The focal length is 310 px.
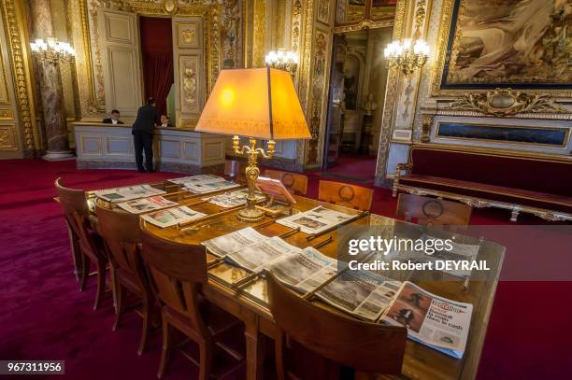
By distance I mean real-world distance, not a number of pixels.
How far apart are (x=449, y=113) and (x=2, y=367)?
5718 mm

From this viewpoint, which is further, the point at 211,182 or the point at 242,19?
the point at 242,19

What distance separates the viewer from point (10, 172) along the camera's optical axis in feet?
18.8

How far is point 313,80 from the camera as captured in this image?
6.54 m

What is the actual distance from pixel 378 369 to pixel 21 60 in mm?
9052

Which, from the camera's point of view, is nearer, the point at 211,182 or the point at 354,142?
the point at 211,182

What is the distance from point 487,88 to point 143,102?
24.4ft

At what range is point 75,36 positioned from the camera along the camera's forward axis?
23.2 feet

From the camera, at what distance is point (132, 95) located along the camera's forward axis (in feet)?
25.1

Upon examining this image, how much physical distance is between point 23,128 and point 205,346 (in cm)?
826

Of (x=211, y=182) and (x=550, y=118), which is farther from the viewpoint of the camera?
(x=550, y=118)

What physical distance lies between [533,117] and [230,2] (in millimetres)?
6282

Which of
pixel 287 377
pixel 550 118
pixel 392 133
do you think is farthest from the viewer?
pixel 392 133

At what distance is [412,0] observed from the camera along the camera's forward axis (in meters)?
5.00

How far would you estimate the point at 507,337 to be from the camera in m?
2.03

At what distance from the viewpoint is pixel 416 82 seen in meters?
5.14

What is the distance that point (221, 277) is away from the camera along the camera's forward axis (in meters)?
1.16

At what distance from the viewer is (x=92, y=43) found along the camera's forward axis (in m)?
7.10

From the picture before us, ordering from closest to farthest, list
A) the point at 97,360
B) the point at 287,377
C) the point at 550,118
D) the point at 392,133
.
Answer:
the point at 287,377, the point at 97,360, the point at 550,118, the point at 392,133

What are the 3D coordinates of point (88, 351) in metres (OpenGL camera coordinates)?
(-1.11, -0.91, -1.73)

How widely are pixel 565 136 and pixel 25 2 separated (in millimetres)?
10233

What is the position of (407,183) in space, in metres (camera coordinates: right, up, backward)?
(1.96, 0.11, -4.94)

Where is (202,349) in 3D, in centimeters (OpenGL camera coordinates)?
(-38, -72, -139)
